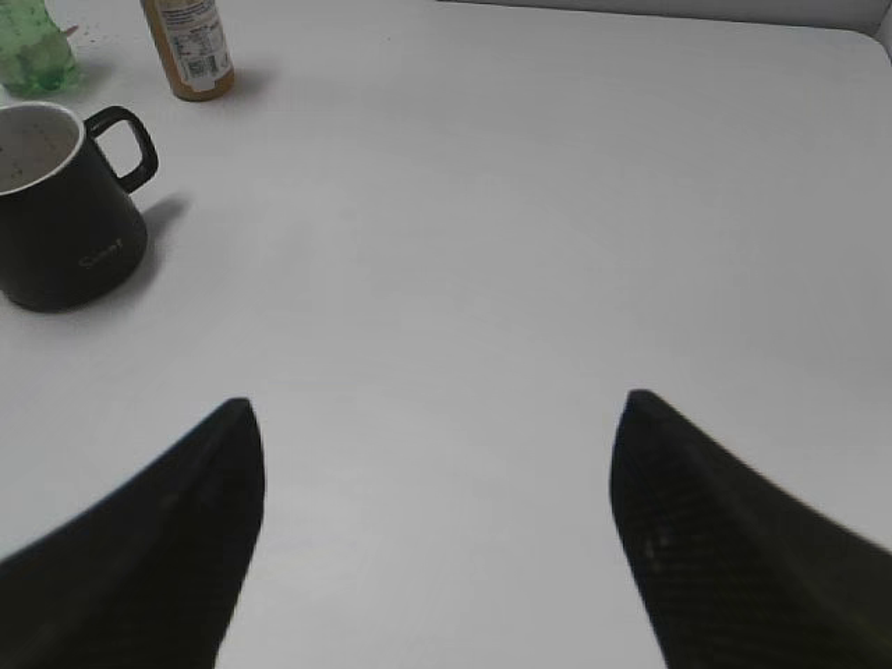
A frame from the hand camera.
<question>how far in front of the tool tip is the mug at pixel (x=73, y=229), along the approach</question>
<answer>261 mm.</answer>
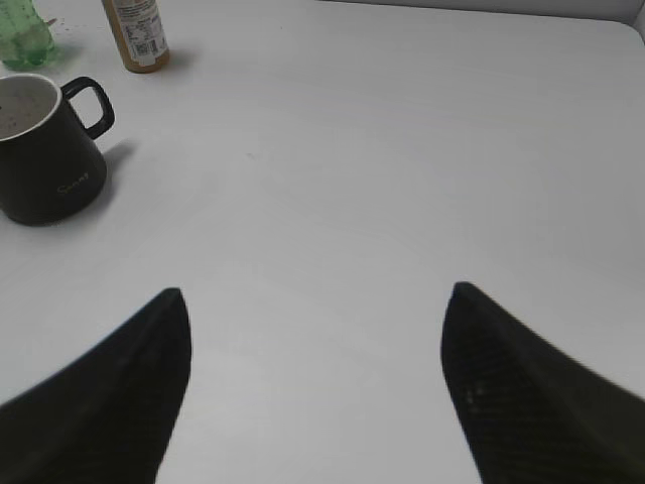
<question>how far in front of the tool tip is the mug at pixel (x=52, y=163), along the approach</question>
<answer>261 mm.</answer>
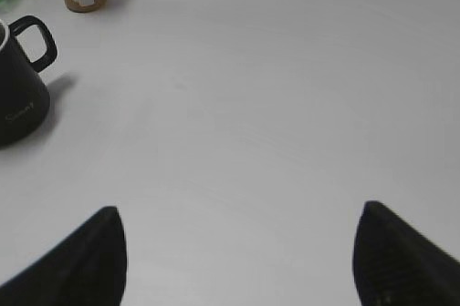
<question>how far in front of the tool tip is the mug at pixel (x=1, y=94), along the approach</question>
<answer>261 mm.</answer>
